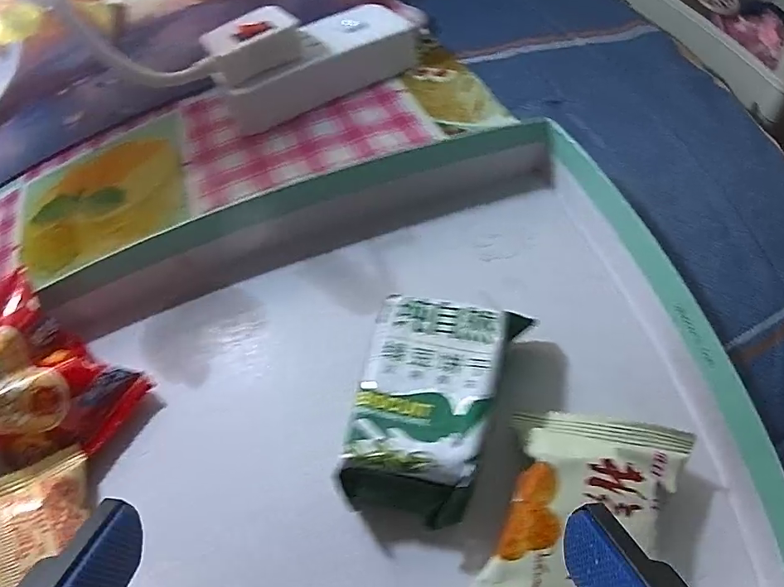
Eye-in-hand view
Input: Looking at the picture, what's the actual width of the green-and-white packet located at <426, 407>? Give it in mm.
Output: 42 mm
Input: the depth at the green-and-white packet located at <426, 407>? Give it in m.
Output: 0.153 m
